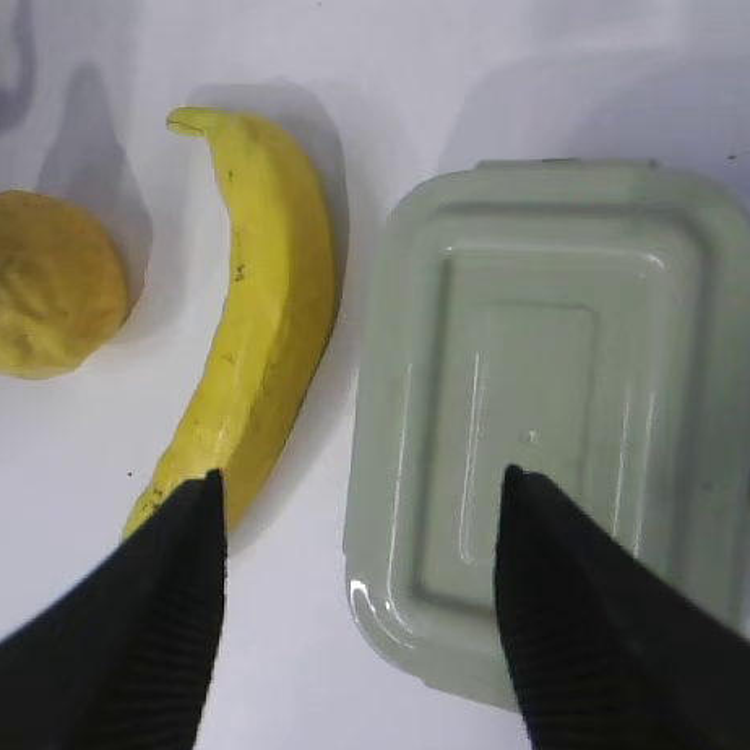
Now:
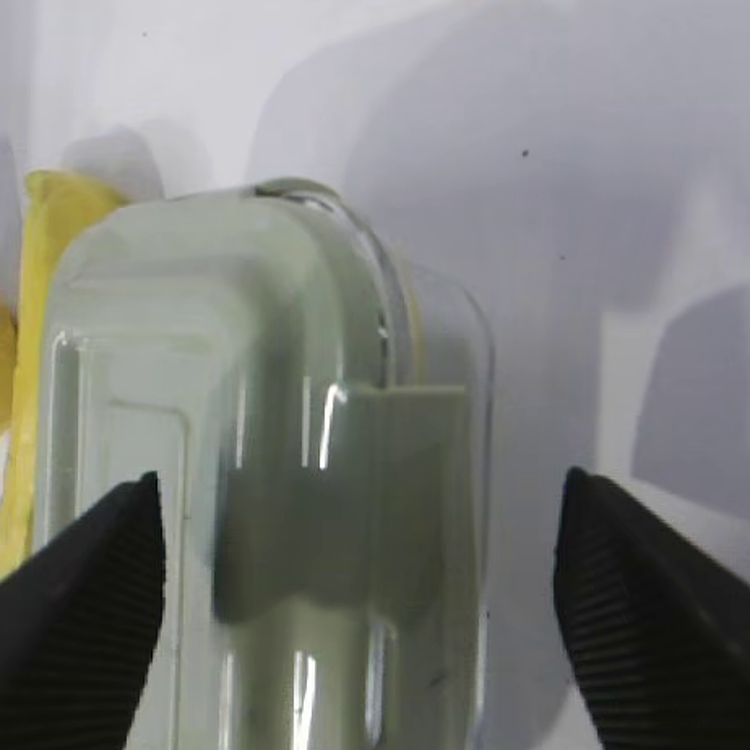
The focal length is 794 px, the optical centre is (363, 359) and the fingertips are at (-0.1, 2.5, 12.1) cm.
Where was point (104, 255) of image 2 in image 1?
[491, 193]
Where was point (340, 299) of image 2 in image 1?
out of view
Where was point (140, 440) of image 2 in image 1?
[534, 329]
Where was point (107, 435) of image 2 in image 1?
[488, 326]
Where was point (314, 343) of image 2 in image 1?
[729, 266]
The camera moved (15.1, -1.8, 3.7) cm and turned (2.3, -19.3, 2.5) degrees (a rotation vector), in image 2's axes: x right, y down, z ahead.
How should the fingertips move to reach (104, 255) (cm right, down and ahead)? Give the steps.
In image 1: (491, 193)
Lens distortion: small
Without the rotation = (491, 193) rotated by (-2.3, 19.3, -2.5) degrees = (783, 196)
Disparity in x = 783 - 104 = 679 px
Pixels from centre = 783 - 363 = 420 px
Depth = (focal length · move right - pixels from centre · move ahead) / disparity = (794 · 15.1 - 420 · 3.7) / 679 = (11989.4 - 1554) / 679 = 10435.4 / 679 = 15.4 cm
Right of the camera = (x - centre x) · depth / focal length = (104 - 363) · 15.4 / 794 = -5.0 cm
Down from the camera = (y - centre y) · depth / focal length = (255 - 359) · 15.4 / 794 = -2.0 cm
From the fingertips = (right, down, depth) - fingertips = (-5.0, -2.0, 15.4) - (-0.1, 2.5, 12.1) = (-4.9, -4.5, 3.3) cm
If I closed now, would that point be between the fingertips? no
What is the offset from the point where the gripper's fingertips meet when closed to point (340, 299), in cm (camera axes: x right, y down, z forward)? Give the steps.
In image 1: out of view, so can't triangulate
Estimated depth ≈ 11.3 cm
Right of the camera = (x - centre x) · depth / focal length = (340 - 363) · 11.3 / 794 = -0.3 cm
Down from the camera = (y - centre y) · depth / focal length = (299 - 359) · 11.3 / 794 = -0.9 cm
From the fingertips = (right, down, depth) - fingertips = (-0.3, -0.9, 11.3) - (-0.1, 2.5, 12.1) = (-0.2, -3.4, -0.8) cm
If I closed now, would that point be between the fingertips? no
